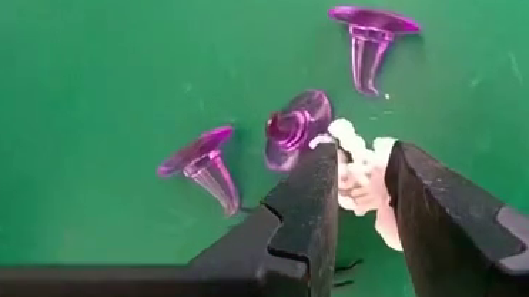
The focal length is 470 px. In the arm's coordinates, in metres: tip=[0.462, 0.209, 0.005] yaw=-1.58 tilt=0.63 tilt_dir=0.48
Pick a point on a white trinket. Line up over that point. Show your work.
White trinket: at (364, 177)
Going straight down, the gripper lands at: (377, 172)
Offset right in the picture ≈ -0.003 m
Offset up in the picture ≈ -0.001 m
Picture right, in the arm's axes = (cos(yaw), sin(yaw)) = (cos(-1.58), sin(-1.58)) = (-0.009, -1.000)
Picture up, in the arm's axes = (-sin(yaw), cos(yaw)) = (1.000, -0.009)
Move = offset right × picture right + offset up × picture up = -0.003 × (-0.009, -1.000) + (-0.001) × (1.000, -0.009) = (-0.001, 0.003) m
Goal = tip + move = (0.462, 0.209) + (-0.001, 0.003) = (0.461, 0.212) m
Length of the move = √((-0.001)² + 0.003²) = 0.003 m
Lined up already (within 0.02 m)? 0.003 < 0.02, so yes
